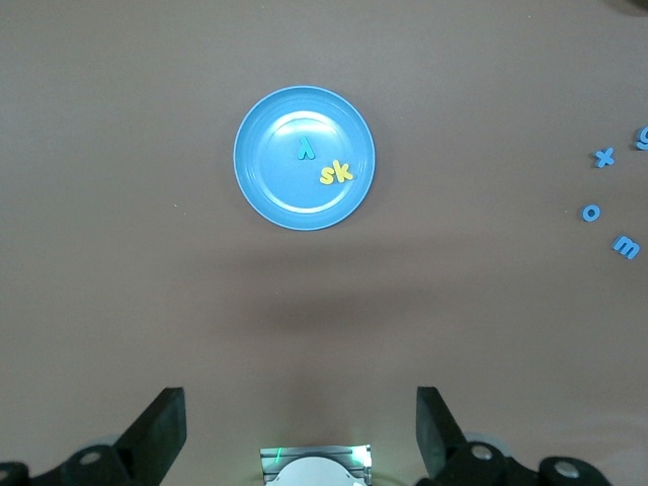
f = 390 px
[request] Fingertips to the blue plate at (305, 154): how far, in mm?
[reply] approximately 440 mm
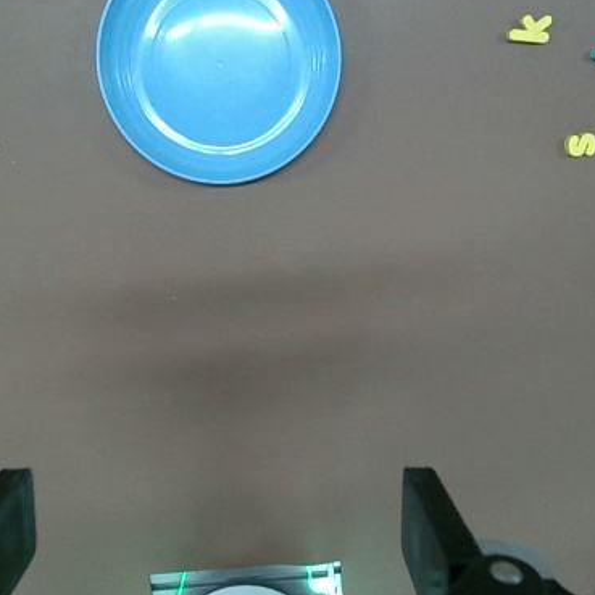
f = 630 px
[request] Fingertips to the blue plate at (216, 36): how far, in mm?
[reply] approximately 421 mm
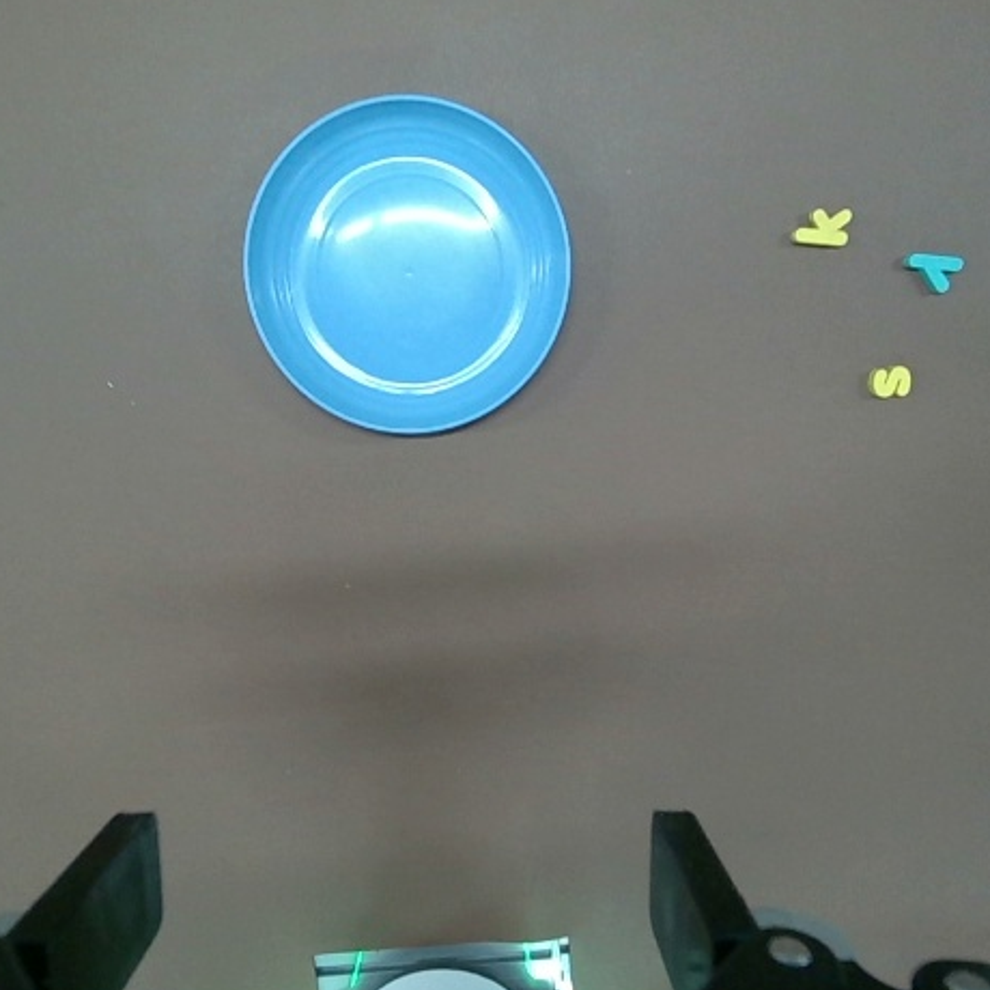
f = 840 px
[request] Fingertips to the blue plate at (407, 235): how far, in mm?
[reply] approximately 421 mm
